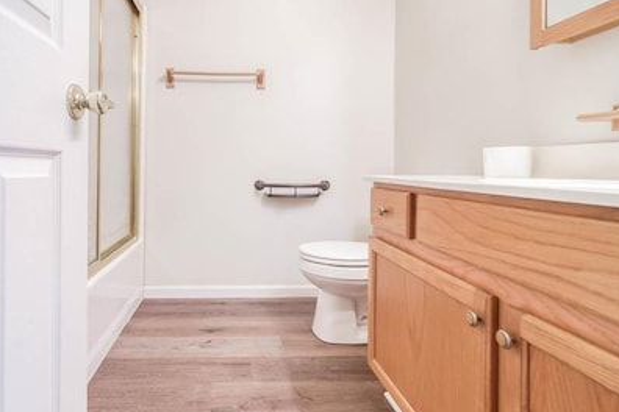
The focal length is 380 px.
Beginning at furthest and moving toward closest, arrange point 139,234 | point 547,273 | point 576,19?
point 139,234, point 576,19, point 547,273

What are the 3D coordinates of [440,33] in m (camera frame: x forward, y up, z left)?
(1.95, 0.82, -0.58)

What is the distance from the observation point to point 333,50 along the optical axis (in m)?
2.33

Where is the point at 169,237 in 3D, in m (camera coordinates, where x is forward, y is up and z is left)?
(2.20, -0.19, 0.86)

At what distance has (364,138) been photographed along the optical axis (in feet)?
7.92

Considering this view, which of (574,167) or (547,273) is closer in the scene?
(547,273)

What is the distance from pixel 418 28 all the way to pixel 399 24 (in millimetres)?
238

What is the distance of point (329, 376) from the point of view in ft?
4.96

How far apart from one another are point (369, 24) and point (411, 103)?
58 centimetres

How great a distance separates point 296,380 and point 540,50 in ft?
4.56

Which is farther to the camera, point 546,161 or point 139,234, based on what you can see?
point 139,234

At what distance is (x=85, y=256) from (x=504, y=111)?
150 centimetres

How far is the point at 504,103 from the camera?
156 cm

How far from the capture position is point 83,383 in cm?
64

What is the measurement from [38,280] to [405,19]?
7.60 ft

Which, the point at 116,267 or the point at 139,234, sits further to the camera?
the point at 139,234

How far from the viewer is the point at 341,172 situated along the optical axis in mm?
2405

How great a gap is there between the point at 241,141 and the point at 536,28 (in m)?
1.45

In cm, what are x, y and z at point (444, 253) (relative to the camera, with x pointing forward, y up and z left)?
(93, -10, -28)

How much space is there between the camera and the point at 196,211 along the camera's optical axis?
7.31 ft

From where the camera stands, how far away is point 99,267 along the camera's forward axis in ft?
4.77

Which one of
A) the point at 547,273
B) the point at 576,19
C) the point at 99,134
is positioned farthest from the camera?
the point at 99,134

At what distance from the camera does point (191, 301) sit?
2.18m
